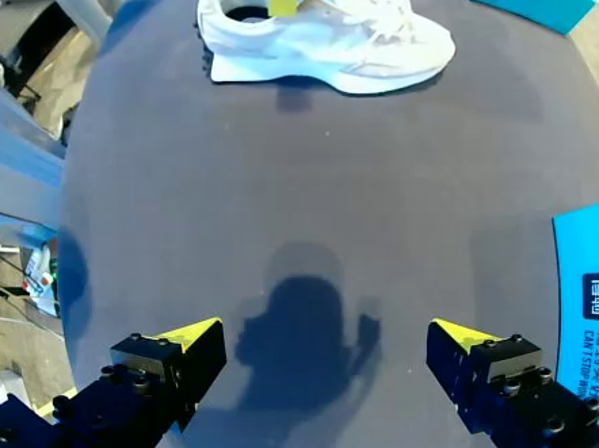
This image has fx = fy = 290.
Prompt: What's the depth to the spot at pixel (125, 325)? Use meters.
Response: 0.258m

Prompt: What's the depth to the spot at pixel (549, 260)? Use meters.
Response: 0.251m

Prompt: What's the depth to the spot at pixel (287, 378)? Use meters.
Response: 0.247m

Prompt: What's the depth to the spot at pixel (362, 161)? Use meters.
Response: 0.277m

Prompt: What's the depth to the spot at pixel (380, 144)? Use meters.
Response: 0.279m

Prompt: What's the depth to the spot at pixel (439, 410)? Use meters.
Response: 0.233m

